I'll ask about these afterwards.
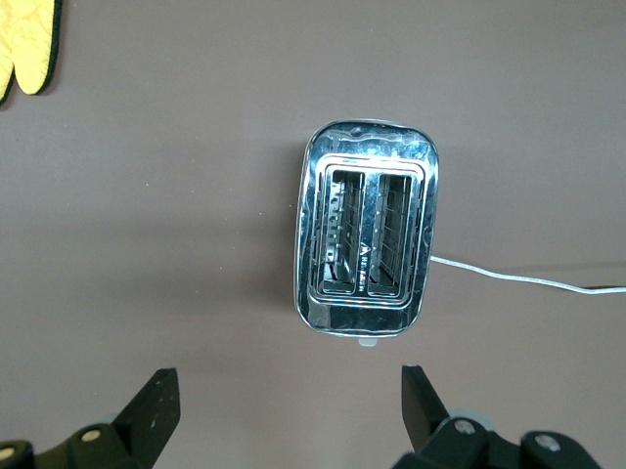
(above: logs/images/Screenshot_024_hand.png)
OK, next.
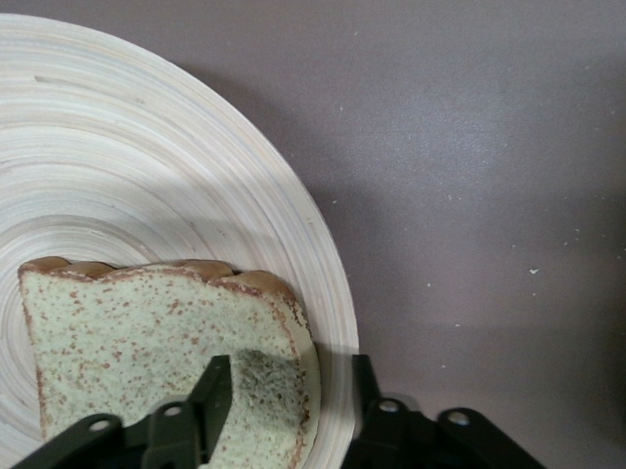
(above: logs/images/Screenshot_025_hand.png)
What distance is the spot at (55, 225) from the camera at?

around 7.4 in

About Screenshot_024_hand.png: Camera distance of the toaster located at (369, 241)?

around 16.8 in

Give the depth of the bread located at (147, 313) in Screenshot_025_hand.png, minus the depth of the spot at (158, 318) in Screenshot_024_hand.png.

-17.6 in

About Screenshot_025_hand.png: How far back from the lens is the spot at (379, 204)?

around 7.6 in

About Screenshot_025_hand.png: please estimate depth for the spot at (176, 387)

around 6.9 in

